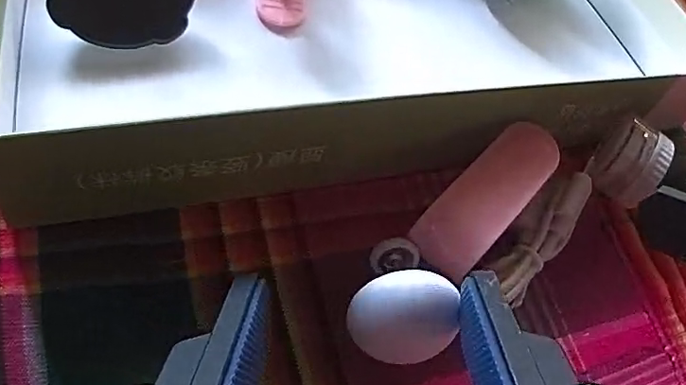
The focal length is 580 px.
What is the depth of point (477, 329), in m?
0.10
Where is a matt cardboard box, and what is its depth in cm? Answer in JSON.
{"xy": [398, 75], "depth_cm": 19.1}
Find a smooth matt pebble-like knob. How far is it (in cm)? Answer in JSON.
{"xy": [403, 318], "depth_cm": 11.8}
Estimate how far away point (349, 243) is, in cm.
14.9
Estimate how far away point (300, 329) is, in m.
0.13
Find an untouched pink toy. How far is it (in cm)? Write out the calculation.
Position in the image: (483, 203)
Edges: (460, 175), (514, 221)
Size in pixels = sqrt((514 - 460)**2 + (221 - 175)**2) = 71 px
True size ~ 1.8 cm
Distance from the camera = focal length * true size / size in pixels = 580 * 1.8 / 71 = 14.7 cm
